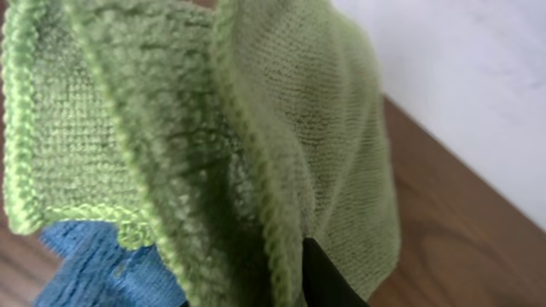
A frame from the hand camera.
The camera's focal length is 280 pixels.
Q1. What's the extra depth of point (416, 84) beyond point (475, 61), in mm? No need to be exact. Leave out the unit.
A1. 41

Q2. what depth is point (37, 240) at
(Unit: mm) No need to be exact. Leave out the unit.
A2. 176

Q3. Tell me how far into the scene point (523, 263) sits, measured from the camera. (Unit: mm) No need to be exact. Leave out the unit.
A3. 279

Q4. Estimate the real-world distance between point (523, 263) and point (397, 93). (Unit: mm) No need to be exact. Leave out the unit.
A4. 214

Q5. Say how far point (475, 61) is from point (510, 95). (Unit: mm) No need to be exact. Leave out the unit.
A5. 43

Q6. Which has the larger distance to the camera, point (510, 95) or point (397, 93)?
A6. point (397, 93)

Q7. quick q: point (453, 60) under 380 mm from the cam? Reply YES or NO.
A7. YES.

